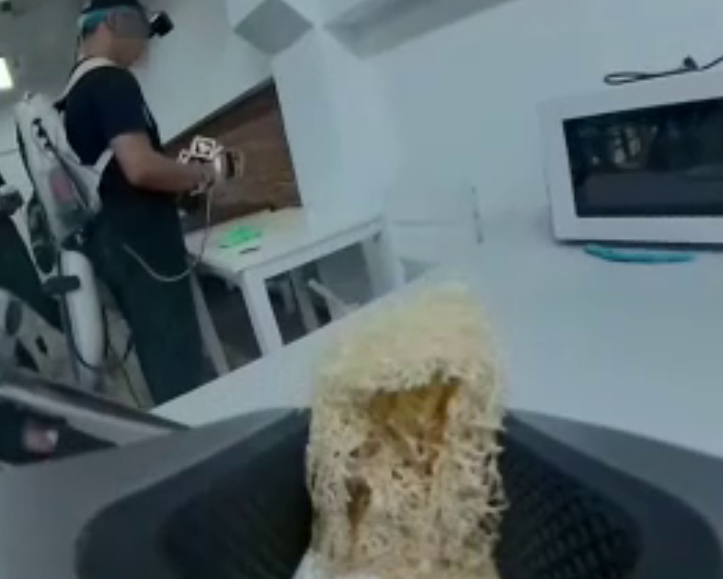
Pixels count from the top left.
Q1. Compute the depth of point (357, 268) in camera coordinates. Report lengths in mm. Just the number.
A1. 1709

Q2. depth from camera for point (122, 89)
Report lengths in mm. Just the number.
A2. 977

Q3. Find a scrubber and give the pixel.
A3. (404, 456)

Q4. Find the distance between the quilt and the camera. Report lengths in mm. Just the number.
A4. Quilt not visible.

